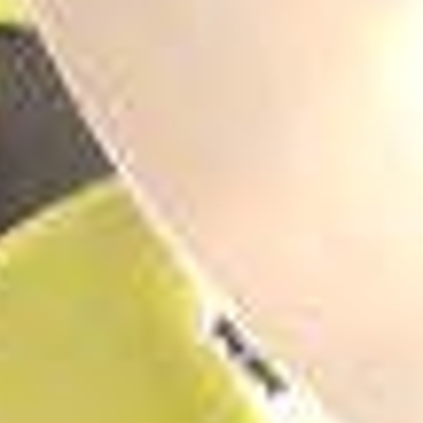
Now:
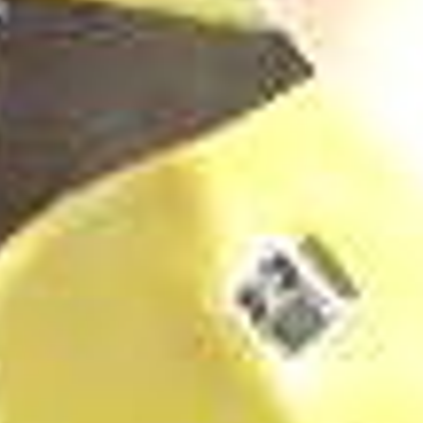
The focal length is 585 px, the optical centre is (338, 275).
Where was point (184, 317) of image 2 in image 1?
[151, 357]
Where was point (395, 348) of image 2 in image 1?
hidden
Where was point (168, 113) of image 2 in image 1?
hidden
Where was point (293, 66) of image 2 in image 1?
hidden
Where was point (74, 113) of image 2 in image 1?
hidden
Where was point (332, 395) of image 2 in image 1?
out of view
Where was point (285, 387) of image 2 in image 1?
out of view
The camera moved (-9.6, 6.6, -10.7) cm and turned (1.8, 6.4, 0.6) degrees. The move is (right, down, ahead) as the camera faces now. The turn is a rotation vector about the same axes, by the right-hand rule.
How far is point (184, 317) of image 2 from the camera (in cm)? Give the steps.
Same point in image 1: (151, 357)
Lens distortion: too large to triangulate
Depth by eye: about 79.3 cm
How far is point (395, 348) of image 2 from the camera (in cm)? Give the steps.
Same point in image 1: hidden, so can't triangulate
Depth by eye: about 71.3 cm
